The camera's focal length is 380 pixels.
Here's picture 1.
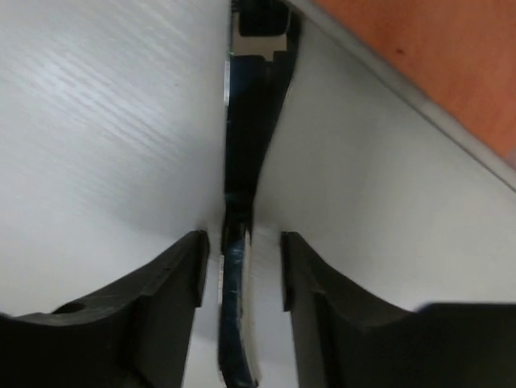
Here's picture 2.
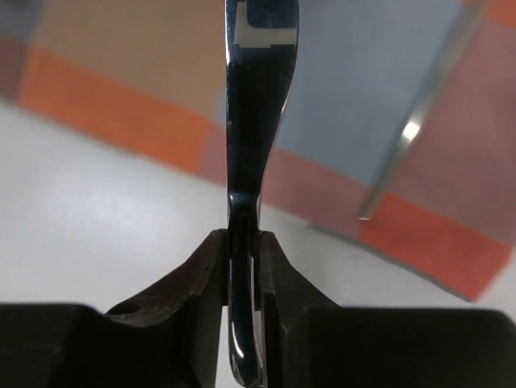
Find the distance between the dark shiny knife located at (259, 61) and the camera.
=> 114 millimetres
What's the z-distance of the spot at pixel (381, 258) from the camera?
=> 230 millimetres
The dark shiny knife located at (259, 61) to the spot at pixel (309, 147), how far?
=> 98 millimetres
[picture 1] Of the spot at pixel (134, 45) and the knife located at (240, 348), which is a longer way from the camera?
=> the knife located at (240, 348)
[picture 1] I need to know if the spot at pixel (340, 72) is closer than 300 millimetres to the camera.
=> yep
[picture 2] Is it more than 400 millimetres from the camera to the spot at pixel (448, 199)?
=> nope
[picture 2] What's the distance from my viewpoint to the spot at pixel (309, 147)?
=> 207 millimetres
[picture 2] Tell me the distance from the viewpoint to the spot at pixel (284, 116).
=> 203 millimetres
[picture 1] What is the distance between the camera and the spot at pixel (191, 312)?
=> 123 millimetres
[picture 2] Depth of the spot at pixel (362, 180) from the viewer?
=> 210 millimetres
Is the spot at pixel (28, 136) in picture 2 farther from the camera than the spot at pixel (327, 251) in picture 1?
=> yep
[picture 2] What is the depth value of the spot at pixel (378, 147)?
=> 206 millimetres
